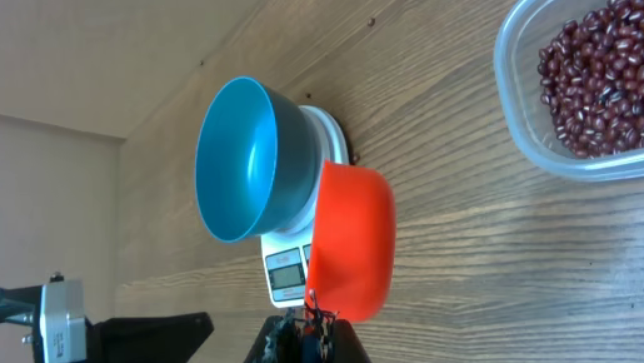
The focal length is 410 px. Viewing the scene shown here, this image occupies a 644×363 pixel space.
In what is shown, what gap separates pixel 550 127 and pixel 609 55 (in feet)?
0.153

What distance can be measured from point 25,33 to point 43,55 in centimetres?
6.1

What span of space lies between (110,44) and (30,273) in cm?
57.8

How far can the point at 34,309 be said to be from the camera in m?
0.257

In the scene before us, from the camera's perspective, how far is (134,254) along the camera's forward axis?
0.913 metres

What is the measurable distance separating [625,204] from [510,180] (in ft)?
0.238

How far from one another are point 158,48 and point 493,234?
62.2 cm

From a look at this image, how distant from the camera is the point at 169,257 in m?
0.763

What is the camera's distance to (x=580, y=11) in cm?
23.8

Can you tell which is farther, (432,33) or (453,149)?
(432,33)

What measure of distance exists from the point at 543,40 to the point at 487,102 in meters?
0.074

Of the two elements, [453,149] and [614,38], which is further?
[453,149]

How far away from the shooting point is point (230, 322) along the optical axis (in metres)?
0.571

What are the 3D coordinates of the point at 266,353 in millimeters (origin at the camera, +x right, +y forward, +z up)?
(-10, 72, -31)

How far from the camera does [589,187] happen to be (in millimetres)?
260

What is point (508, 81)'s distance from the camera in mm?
237

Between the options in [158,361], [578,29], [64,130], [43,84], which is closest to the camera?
[578,29]

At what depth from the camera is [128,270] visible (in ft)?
3.061

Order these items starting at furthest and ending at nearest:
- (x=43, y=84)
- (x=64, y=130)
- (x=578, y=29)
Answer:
(x=64, y=130) > (x=43, y=84) > (x=578, y=29)

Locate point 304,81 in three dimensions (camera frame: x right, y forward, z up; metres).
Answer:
(-0.021, 0.500, 0.121)

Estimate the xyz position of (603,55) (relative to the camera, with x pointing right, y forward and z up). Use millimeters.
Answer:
(156, 224, 69)

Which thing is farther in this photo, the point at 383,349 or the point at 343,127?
the point at 343,127

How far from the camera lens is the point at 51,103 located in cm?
83.9
